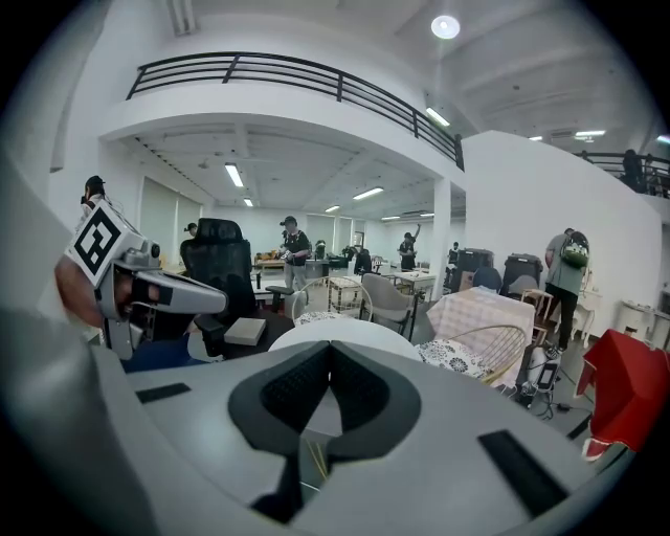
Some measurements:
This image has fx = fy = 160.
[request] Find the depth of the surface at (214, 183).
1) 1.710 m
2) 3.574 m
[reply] 2
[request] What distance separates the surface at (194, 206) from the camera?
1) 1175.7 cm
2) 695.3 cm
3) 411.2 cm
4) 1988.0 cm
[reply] 3
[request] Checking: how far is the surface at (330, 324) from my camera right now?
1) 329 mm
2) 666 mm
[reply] 2
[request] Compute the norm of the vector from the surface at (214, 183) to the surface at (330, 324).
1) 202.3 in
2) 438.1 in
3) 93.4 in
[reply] 1
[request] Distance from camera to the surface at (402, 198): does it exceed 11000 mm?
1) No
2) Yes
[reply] 1
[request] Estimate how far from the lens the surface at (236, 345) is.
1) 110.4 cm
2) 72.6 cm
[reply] 2
